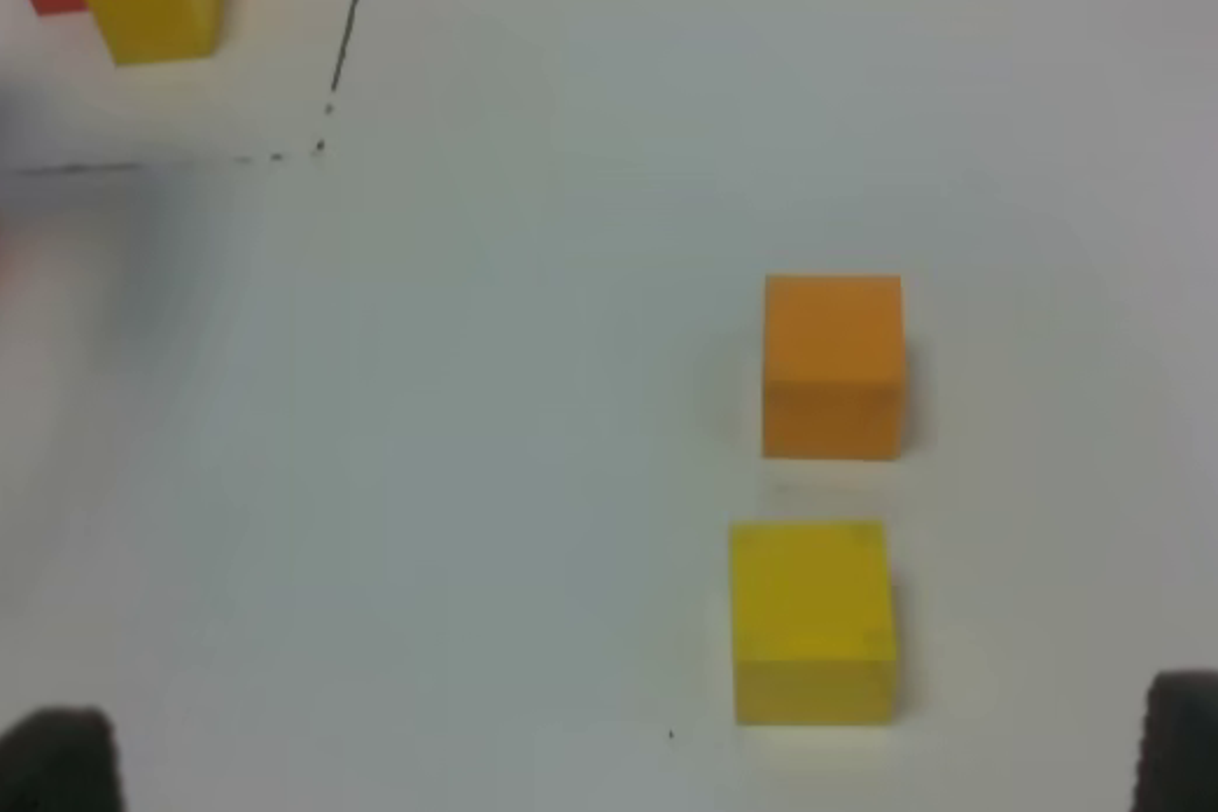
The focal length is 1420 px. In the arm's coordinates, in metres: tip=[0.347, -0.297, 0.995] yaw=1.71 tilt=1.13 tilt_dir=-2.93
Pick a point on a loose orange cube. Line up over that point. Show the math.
Loose orange cube: pixel (834, 365)
Going straight down, the gripper lands: below the image
Offset right in the image ≈ 0.057 m
Offset up in the image ≈ 0.217 m
Image right, in the arm's axes = (cos(yaw), sin(yaw)) = (cos(1.71), sin(1.71)) = (-0.139, 0.990)
Image up, in the arm's axes = (-sin(yaw), cos(yaw)) = (-0.990, -0.139)
Move = offset right * image right + offset up * image up = 0.057 * (-0.139, 0.990) + 0.217 * (-0.990, -0.139) = (-0.223, 0.026) m
New position = tip + move = (0.347, -0.297) + (-0.223, 0.026) = (0.124, -0.271) m
Distance to move = sqrt((-0.223)^2 + 0.026^2) = 0.225 m
Lined up before the move (within 0.02 m)? 0.225 >= 0.02, so no
